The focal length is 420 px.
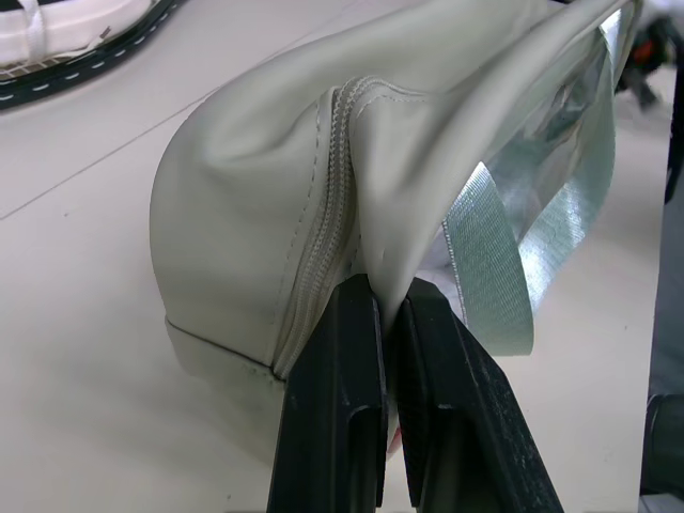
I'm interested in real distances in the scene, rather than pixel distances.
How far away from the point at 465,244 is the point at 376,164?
0.117 feet

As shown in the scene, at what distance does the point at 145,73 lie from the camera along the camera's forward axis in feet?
1.27

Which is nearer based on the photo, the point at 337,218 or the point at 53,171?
the point at 337,218

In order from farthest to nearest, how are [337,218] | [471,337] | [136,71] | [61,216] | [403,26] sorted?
[136,71]
[61,216]
[403,26]
[337,218]
[471,337]

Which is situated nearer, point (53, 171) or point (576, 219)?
point (576, 219)

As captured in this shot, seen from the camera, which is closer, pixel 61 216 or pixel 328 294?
pixel 328 294

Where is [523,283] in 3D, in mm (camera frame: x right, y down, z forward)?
(56, 7, 129)

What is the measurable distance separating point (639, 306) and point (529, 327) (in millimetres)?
161

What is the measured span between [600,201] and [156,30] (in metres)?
0.46

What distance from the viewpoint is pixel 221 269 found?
0.11 metres

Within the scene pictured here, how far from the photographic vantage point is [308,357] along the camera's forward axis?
67 mm

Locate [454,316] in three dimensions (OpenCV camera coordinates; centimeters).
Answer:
(1.9, 1.0, 7.2)

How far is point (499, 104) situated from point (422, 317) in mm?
62

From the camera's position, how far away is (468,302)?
126mm

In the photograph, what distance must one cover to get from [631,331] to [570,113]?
13.7 centimetres

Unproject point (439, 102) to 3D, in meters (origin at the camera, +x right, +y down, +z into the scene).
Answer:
(0.023, -0.038, 0.100)

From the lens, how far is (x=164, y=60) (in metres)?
0.40

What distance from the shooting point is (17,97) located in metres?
0.33

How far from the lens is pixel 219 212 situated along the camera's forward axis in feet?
0.35

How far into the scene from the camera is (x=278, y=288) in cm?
10.6

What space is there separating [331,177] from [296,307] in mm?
33

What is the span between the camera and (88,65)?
359mm

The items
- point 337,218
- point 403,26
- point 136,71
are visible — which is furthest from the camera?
point 136,71
